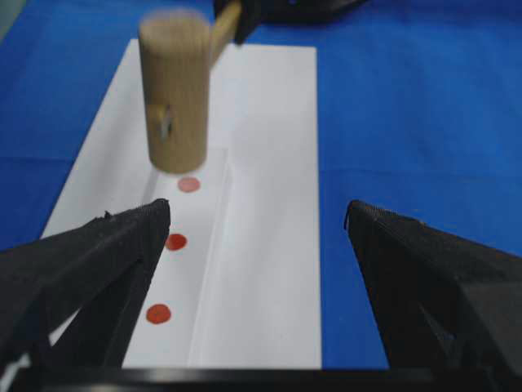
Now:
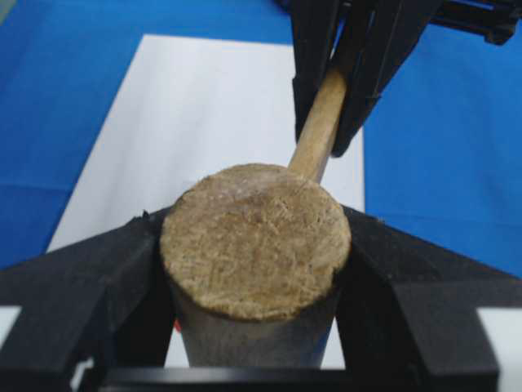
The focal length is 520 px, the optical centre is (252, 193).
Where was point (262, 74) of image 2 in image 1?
[232, 68]
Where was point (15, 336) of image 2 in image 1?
on the gripper
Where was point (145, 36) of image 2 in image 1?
[132, 40]
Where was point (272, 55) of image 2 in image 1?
[241, 54]
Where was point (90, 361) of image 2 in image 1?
on the gripper
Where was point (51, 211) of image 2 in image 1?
[57, 175]
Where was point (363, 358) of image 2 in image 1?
on the gripper
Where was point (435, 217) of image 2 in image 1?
[376, 172]
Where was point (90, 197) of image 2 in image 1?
[90, 164]
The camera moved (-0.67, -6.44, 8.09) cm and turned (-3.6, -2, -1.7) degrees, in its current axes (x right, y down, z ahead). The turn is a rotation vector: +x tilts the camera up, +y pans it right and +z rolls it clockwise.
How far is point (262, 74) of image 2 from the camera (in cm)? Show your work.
In image 1: (232, 68)
Lens distortion: small
With the camera's turn undone = (232, 68) rotated by (3.6, 2, 1.7) degrees = (254, 33)
Disparity in y = 33 - 74 = -41 px
Pixels from centre = 33 - 193 = -160 px
Depth = (focal length * move down - pixels from centre * move ahead) / disparity = (520 * (-6.44) - (-160) * 8.09) / (-41) = (-3348.8 - (-1294.4)) / (-41) = -2054.4 / (-41) = 50.1 cm
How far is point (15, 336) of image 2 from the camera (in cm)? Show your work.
In image 1: it moves with the camera, so can't triangulate
Depth by eye ~ 8.9 cm
